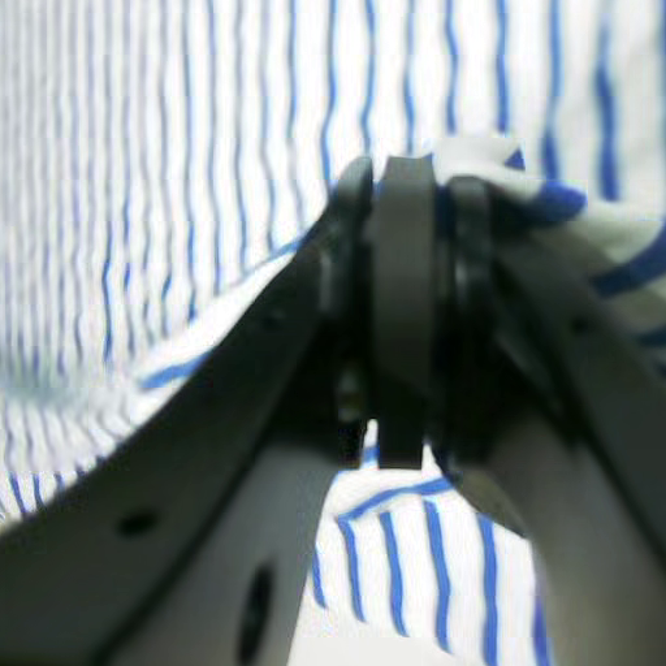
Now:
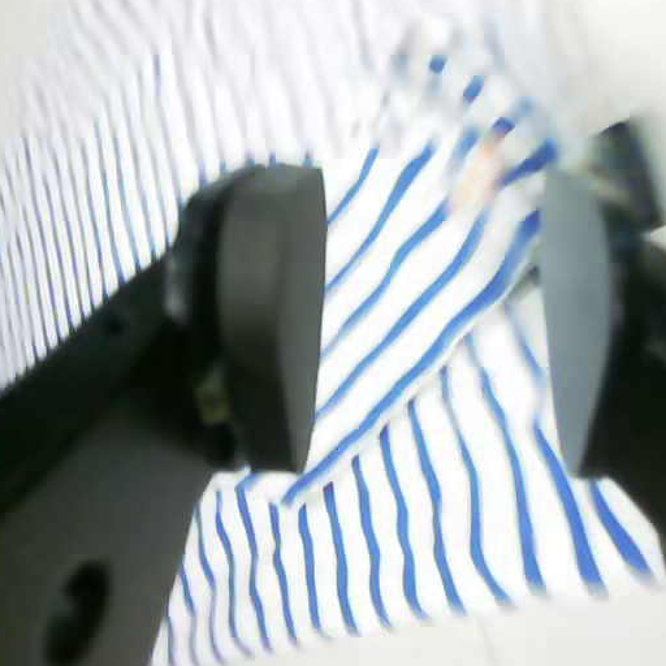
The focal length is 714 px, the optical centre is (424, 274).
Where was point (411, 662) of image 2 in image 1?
out of view
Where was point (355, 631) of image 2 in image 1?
[394, 626]
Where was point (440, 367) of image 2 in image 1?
hidden
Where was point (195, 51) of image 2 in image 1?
out of view
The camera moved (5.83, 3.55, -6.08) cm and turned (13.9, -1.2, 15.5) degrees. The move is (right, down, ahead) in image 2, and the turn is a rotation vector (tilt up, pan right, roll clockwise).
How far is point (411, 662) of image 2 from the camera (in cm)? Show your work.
In image 1: out of view, so can't triangulate
Depth ≈ 24.4 cm
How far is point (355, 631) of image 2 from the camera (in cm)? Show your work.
In image 1: (394, 626)
Lens distortion: small
With the camera's turn undone = (394, 626) rotated by (-13.9, 1.2, -15.5) degrees = (543, 866)
Disparity in y = 866 - 631 = 235 px
Pixels from centre = 866 - 274 = 592 px
Depth = (focal length · move down - pixels from centre · move ahead) / disparity = (714 · 3.55 - 592 · (-6.08)) / 235 = (2534.7 - (-3599.36)) / 235 = 6134.06 / 235 = 26.1 cm
